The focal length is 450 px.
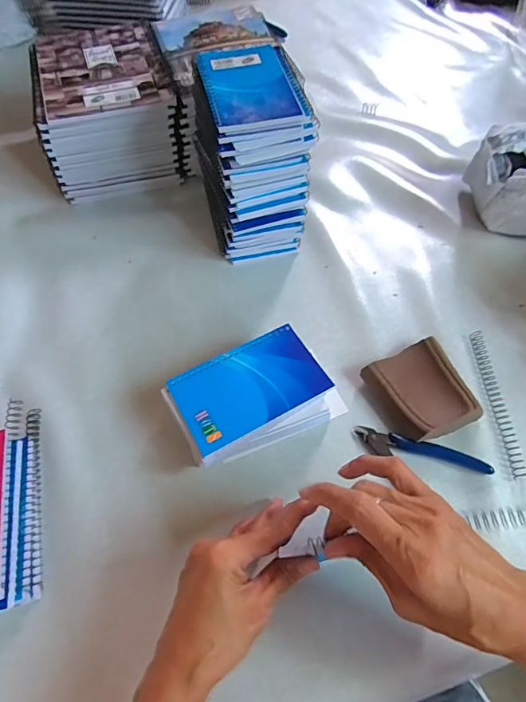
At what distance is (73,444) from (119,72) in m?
0.455

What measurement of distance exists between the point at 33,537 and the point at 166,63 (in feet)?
1.825

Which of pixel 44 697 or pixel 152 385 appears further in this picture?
pixel 152 385

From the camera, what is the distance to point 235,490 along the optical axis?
15.62 inches

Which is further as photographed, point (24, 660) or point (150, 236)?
point (150, 236)

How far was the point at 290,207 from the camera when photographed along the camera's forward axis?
0.503 m

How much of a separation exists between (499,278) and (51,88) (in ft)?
1.888

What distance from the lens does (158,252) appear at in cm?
55.3

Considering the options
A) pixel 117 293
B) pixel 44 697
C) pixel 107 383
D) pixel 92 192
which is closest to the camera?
pixel 44 697

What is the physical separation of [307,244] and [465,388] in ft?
0.828

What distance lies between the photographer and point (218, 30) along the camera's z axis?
0.607 m

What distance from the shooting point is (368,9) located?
0.893 m

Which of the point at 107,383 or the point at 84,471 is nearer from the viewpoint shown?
the point at 84,471

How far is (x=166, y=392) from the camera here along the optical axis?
0.402 metres

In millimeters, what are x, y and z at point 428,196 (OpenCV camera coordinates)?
(223, -208, 605)

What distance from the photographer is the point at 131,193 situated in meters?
0.616

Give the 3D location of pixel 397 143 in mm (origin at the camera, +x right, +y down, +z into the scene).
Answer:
(196, -302, 654)

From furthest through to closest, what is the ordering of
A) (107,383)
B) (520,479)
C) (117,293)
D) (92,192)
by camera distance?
(92,192), (117,293), (107,383), (520,479)

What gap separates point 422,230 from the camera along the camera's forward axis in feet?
1.850

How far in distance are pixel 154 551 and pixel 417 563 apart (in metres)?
0.222

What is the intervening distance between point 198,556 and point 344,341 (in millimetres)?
266

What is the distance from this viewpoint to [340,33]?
840mm

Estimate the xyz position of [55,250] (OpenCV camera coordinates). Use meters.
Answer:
(-0.258, -0.124, 0.556)
